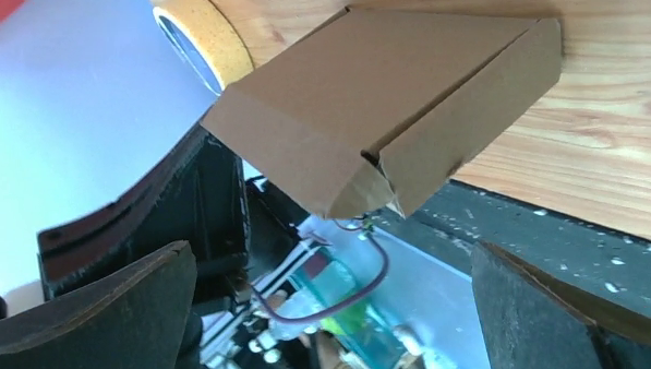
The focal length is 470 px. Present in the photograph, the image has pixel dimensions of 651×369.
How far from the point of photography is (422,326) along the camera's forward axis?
732mm

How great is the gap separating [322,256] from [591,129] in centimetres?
77.3

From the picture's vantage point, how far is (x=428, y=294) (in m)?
0.56

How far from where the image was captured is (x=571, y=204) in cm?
22.8

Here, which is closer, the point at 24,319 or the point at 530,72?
the point at 24,319

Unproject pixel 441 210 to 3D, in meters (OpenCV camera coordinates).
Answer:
(0.088, 0.020, 0.356)

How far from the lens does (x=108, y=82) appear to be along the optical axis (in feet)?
2.25

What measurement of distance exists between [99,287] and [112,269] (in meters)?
0.14

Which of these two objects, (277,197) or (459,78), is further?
(277,197)

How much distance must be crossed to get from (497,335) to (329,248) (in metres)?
0.79

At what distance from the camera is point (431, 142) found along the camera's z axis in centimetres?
14.8

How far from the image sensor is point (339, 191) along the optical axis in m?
0.14

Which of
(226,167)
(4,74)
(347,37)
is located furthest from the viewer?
(4,74)

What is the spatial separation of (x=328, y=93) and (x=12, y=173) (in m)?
0.65

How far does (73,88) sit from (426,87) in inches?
25.63

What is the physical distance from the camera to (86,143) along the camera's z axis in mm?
691

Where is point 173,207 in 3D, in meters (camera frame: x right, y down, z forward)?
(-0.078, 0.012, 0.242)

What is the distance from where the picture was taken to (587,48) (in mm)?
161

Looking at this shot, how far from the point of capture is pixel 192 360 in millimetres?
277

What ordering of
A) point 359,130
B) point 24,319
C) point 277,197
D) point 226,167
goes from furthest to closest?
1. point 277,197
2. point 226,167
3. point 359,130
4. point 24,319

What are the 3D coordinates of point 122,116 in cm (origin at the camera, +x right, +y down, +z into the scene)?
(-30.4, -10.2, 70.6)

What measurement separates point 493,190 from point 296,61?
14.2 centimetres
